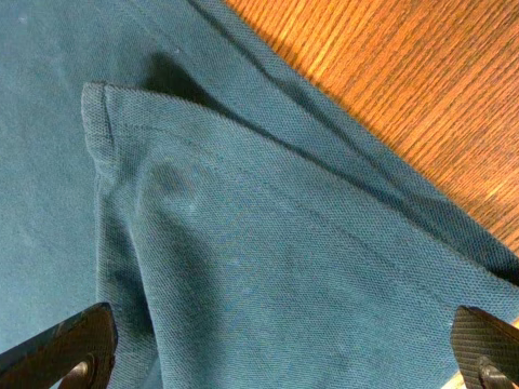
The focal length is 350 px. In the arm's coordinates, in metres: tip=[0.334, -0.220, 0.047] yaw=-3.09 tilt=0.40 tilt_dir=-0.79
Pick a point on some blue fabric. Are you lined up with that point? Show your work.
Blue fabric: pixel (291, 259)
Spot straight below the gripper: (328, 258)
Offset right in the picture ≈ -0.016 m
Offset up in the picture ≈ -0.002 m
Picture right, in the arm's axes = (cos(yaw), sin(yaw)) = (cos(-3.09), sin(-3.09)) = (-0.999, -0.052)
Picture up, in the arm's axes = (-sin(yaw), cos(yaw)) = (0.052, -0.999)
Move = offset right × picture right + offset up × picture up = -0.016 × (-0.999, -0.052) + (-0.002) × (0.052, -0.999) = (0.016, 0.003) m
New position = tip + move = (0.334, -0.220) + (0.016, 0.003) = (0.350, -0.217) m
Length of the move = √(0.016² + 0.003²) = 0.016 m
Lined up (within 0.02 m)? 0.016 < 0.02, so yes
